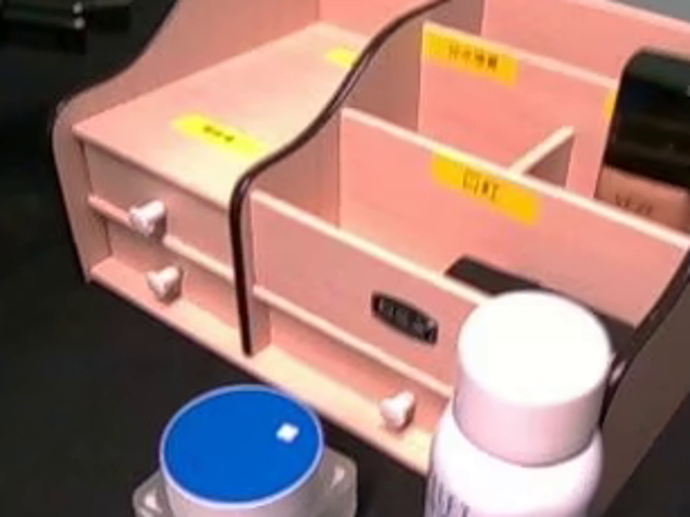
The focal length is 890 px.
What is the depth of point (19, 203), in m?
0.500
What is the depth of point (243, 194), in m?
0.345
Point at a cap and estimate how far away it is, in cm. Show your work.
Position in the image: (536, 354)
Opposite edges: (511, 462), (547, 293)
Size in the image = √((547 - 511)² + (462 - 293)²) = 173 px
Physical size ≈ 4.1 cm
Depth = focal length × physical size / size in the image = 890 × 4.1 / 173 = 21.1 cm
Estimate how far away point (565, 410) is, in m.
0.197
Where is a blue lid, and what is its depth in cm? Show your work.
Position in the image: (241, 448)
Opposite edges: (160, 445), (322, 445)
Size in the image = 322 - 160 = 162 px
Physical size ≈ 5.4 cm
Depth = focal length × physical size / size in the image = 890 × 5.4 / 162 = 29.7 cm
